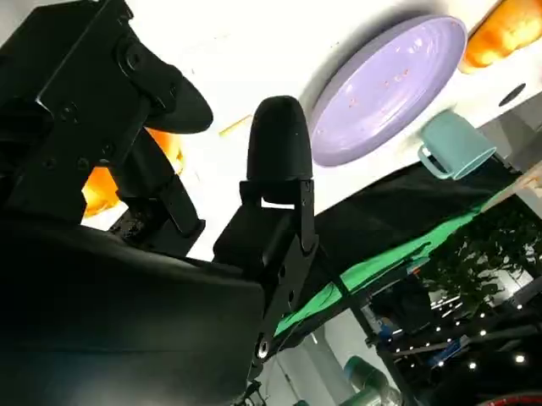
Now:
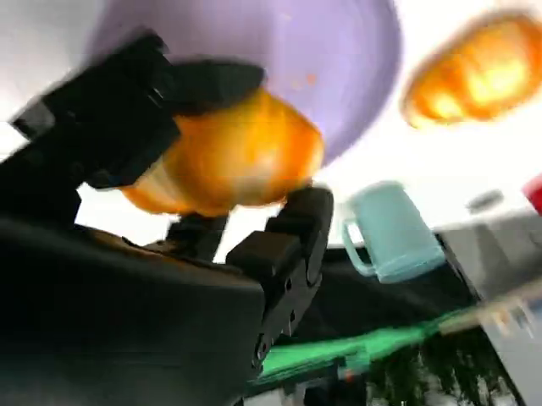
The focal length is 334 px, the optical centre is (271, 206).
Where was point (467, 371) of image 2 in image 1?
[513, 245]
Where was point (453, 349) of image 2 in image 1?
[496, 228]
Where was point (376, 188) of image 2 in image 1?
[434, 117]
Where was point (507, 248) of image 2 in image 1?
[530, 120]
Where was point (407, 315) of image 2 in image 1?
[461, 206]
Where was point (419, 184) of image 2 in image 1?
[463, 104]
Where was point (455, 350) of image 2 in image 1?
[498, 229]
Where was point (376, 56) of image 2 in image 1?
[444, 47]
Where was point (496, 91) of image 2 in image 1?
[522, 39]
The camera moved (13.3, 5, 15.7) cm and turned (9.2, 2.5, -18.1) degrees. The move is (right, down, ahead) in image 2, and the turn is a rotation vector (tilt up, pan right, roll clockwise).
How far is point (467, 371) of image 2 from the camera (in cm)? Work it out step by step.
Match in image 1: (513, 245)
Lens distortion: small
With the camera's turn undone = (513, 245) rotated by (-9.2, -2.5, 18.1) degrees = (470, 372)
Disparity in x = 470 - 467 = 3 px, too small to triangulate
Depth: about 302.0 cm
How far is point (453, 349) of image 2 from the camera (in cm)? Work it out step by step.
Match in image 1: (496, 228)
Lens distortion: small
With the camera's turn undone = (496, 228) rotated by (-9.2, -2.5, 18.1) degrees = (458, 349)
Disparity in x = 458 - 453 = 5 px, too small to triangulate
Depth: about 314.4 cm
